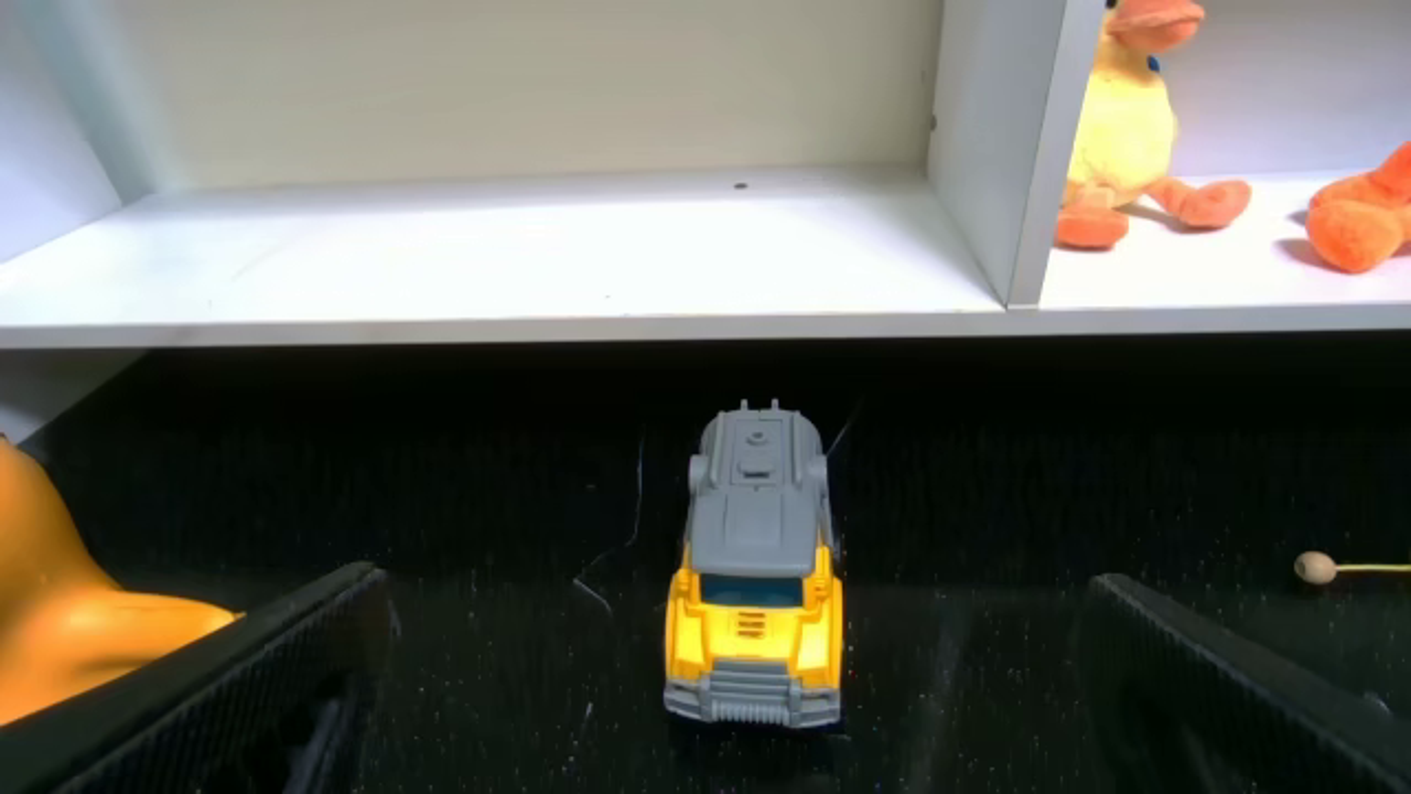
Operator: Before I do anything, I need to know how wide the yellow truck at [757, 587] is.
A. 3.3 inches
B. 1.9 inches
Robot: B
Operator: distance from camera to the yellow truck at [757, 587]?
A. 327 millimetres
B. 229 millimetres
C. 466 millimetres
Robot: B
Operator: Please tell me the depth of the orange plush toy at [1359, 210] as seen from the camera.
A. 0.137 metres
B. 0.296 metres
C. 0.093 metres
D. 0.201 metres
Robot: B
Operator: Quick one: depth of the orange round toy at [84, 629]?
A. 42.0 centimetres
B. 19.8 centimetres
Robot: B
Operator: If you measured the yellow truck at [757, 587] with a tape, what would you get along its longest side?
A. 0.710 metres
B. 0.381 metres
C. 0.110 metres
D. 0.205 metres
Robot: C
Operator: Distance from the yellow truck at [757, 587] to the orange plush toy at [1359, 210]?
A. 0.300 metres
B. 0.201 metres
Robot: A
